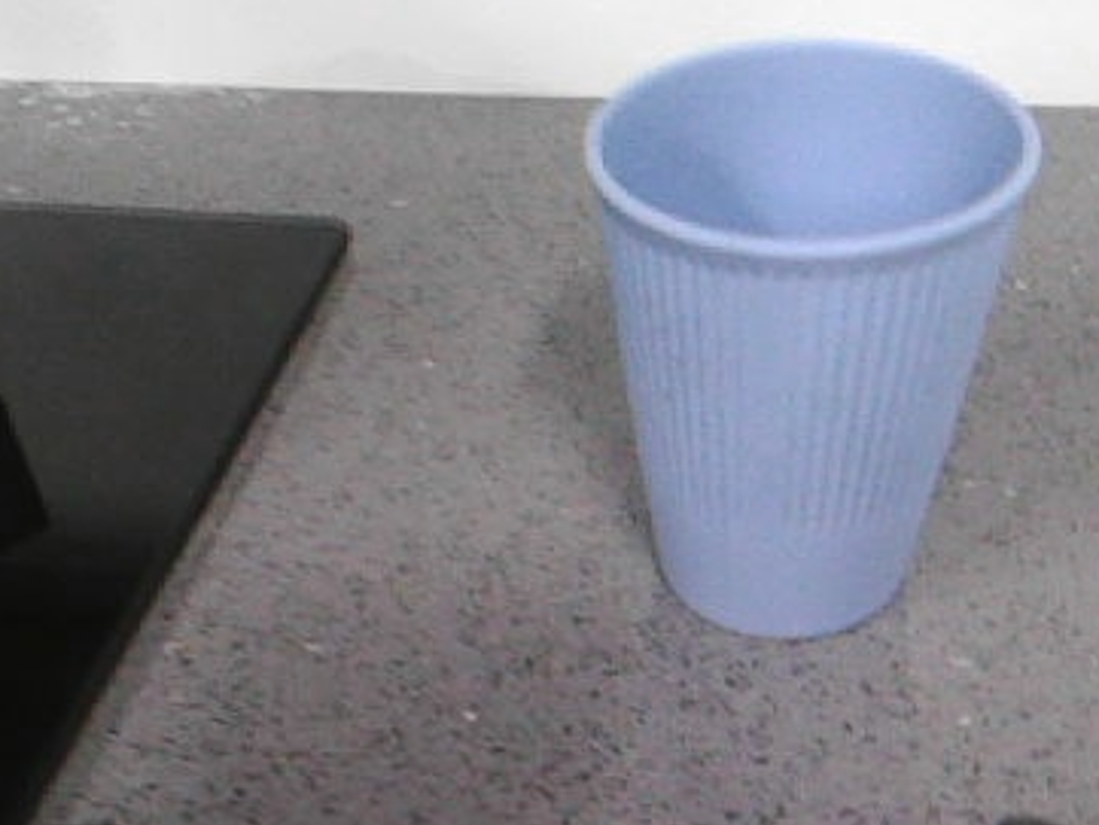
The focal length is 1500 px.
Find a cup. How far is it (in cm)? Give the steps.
Pixel: (808, 193)
Opposite edges: (672, 587), (846, 45)
Apparent size = sqrt((846 - 672)^2 + (587 - 45)^2) = 569 px
Actual size ≈ 11.8 cm
Depth = focal length * actual size / apparent size = 1500 * 11.8 / 569 = 31.1 cm
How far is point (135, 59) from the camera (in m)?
0.548
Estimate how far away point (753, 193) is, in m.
0.316
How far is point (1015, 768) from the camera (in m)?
0.296
